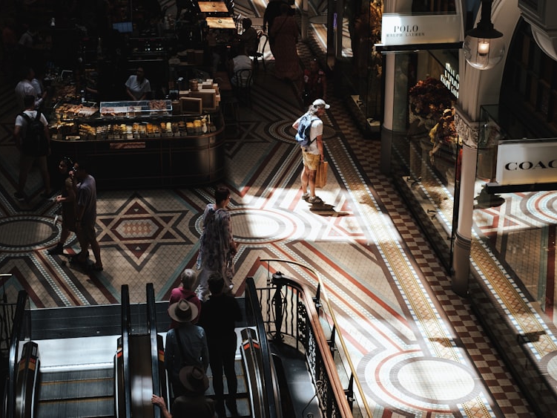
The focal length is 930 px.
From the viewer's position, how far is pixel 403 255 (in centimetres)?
1142

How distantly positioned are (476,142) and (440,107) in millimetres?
1601

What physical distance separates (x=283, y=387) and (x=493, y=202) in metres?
2.82

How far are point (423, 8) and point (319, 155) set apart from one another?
2540 mm

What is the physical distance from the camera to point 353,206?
41.8ft

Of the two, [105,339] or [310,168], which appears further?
[310,168]

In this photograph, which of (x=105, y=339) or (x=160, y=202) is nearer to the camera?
(x=105, y=339)

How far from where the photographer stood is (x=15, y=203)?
12671mm

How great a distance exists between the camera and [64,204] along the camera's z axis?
1065cm

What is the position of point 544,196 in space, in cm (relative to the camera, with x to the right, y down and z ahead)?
(234, -11, 817)

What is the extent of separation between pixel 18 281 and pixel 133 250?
1469 mm

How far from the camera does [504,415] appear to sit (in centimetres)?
849

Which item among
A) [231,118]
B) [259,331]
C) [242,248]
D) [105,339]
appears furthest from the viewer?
[231,118]

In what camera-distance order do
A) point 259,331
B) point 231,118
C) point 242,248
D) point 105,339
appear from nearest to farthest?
point 259,331
point 105,339
point 242,248
point 231,118

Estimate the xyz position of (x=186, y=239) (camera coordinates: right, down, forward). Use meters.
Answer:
(-1.17, 0.39, 11.74)

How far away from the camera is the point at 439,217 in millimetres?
11490

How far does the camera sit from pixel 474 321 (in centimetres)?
1003

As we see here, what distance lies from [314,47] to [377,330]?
1187 centimetres

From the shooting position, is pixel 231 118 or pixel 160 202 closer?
pixel 160 202

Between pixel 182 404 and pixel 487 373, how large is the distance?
12.4ft

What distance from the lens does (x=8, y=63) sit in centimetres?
1901

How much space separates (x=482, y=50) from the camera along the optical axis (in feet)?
22.7

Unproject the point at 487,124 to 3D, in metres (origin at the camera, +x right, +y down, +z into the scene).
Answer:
(1.86, -0.75, 8.26)
